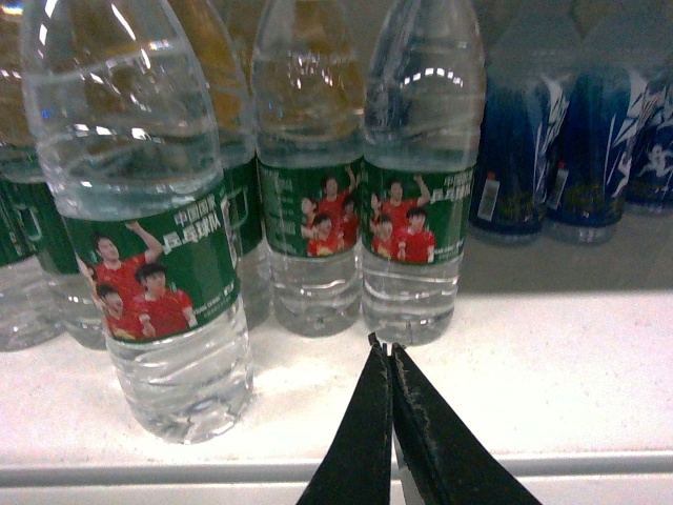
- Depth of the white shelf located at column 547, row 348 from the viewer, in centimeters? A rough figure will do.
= 26
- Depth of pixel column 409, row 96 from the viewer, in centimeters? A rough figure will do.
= 20
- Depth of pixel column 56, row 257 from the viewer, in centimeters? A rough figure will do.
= 23
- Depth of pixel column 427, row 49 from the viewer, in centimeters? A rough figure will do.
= 18
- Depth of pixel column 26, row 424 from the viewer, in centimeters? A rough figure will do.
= 21
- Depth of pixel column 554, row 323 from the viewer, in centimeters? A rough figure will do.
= 28
